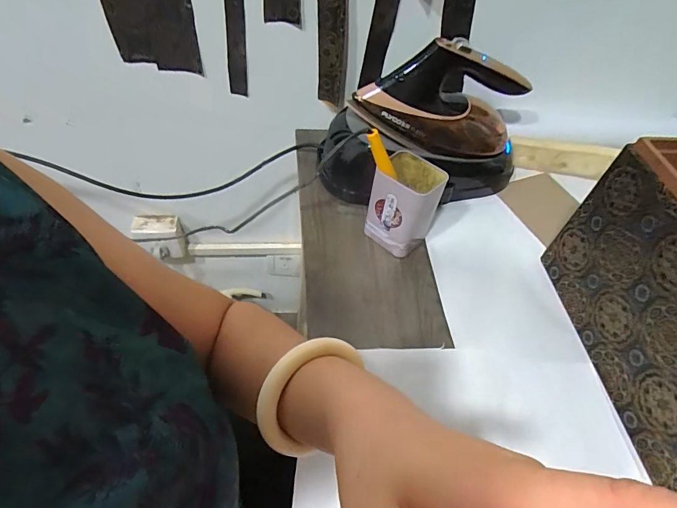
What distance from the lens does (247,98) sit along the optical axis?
2.063 ft

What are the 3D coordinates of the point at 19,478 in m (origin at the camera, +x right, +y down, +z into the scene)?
(-0.125, 0.088, 0.165)

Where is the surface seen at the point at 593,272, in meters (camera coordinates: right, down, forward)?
(0.293, 0.021, 0.483)

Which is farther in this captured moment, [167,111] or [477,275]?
[167,111]

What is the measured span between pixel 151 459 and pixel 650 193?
47.4 cm

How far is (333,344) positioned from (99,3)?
1.785 feet

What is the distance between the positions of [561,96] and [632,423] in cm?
69.8

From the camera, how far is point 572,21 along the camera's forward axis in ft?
2.386

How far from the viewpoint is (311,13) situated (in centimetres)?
51.2

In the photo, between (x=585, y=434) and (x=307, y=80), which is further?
(x=307, y=80)

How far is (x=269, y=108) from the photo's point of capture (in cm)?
64.2

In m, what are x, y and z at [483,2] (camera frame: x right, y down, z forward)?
(0.223, -0.387, 0.648)

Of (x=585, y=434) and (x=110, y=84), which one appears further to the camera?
(x=110, y=84)

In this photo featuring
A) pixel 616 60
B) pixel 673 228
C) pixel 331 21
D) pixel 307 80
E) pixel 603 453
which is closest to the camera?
pixel 673 228

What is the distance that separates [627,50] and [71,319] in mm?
1030

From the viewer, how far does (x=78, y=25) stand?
0.555 meters

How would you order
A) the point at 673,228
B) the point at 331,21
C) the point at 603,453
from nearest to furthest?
the point at 673,228, the point at 603,453, the point at 331,21

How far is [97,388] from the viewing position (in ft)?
0.681

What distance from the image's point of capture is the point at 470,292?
55.2cm

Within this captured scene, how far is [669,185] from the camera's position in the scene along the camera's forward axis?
0.398 metres

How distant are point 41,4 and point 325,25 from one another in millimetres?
373

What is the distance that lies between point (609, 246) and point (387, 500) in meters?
0.430

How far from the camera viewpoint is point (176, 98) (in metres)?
0.625
